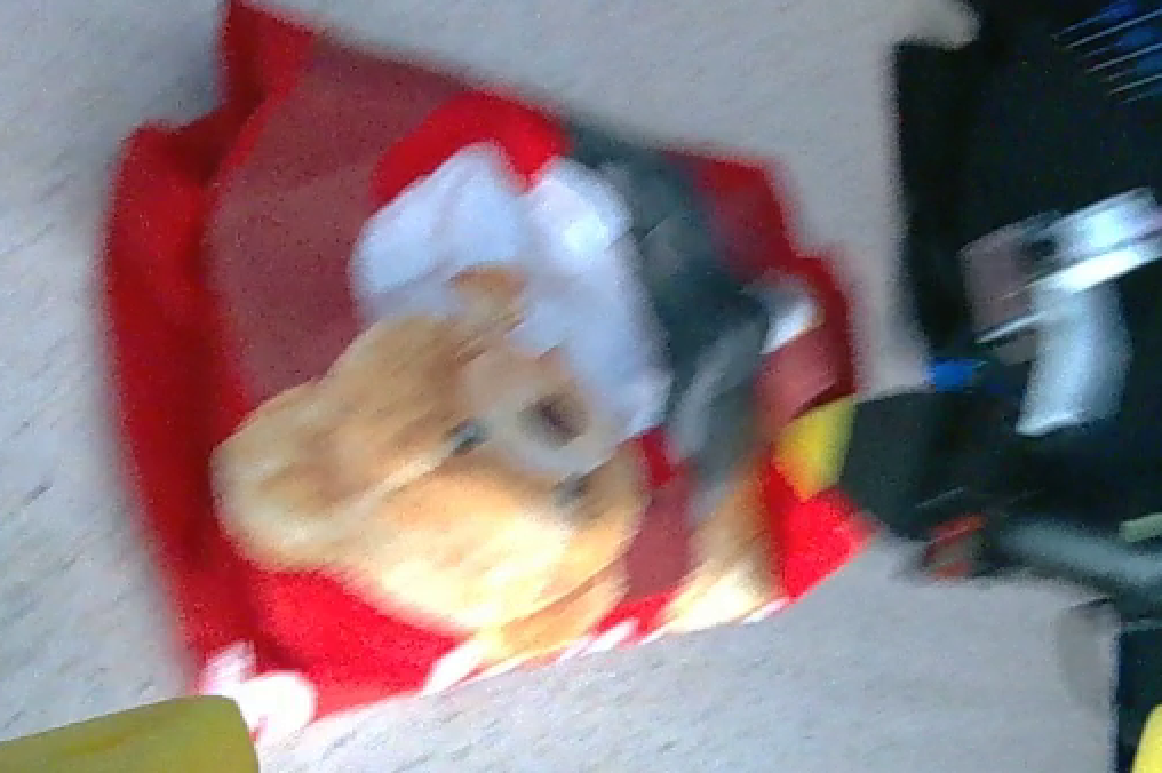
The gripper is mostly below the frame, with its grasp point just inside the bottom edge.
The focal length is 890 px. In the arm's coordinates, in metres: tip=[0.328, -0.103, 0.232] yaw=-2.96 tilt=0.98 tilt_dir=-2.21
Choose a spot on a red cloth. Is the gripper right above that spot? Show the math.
Red cloth: at (225, 316)
Spot straight below the gripper: (110, 612)
Gap right in the picture ≈ 0.014 m
Gap up in the picture ≈ 0.081 m
Picture right, in the arm's axes = (cos(yaw), sin(yaw)) = (cos(-2.96), sin(-2.96)) = (-0.984, -0.181)
Picture up, in the arm's axes = (-sin(yaw), cos(yaw)) = (0.181, -0.984)
Move = gap right · picture right + gap up · picture up = 0.014 · (-0.984, -0.181) + 0.081 · (0.181, -0.984) = (0.001, -0.082) m
Goal = tip + move = (0.328, -0.103) + (0.001, -0.082) = (0.329, -0.185) m
Distance to move = √(0.001² + (-0.082)²) = 0.082 m
Lined up (within 0.02 m)? 0.082 ≥ 0.02, so no
